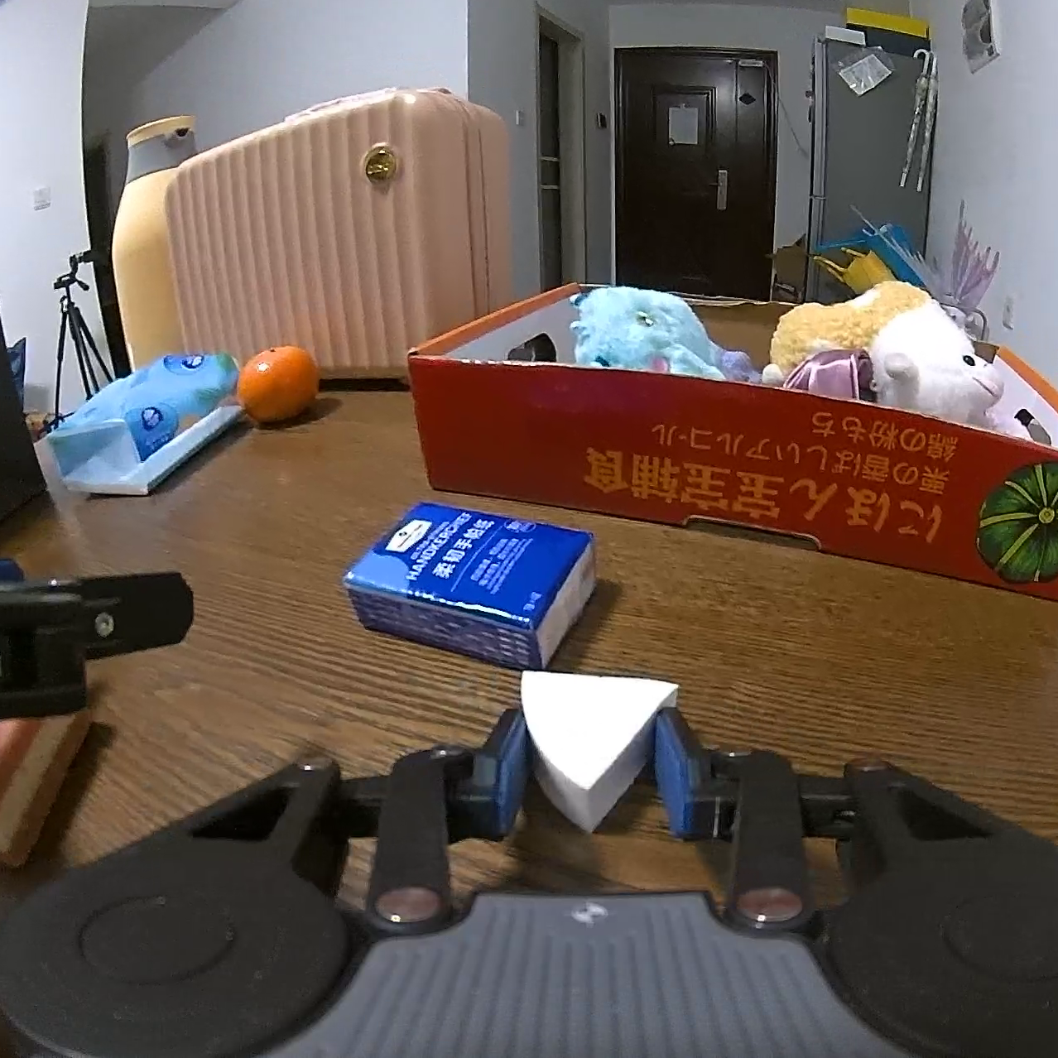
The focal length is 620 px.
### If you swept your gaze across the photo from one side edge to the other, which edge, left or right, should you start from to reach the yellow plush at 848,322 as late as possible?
left

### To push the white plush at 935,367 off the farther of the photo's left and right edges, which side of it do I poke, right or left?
right

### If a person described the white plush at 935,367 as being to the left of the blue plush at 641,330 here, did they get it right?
no

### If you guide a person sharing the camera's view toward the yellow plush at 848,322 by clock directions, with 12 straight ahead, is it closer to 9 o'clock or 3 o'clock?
3 o'clock

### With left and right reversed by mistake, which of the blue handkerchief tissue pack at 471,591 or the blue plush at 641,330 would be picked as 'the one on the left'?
the blue plush

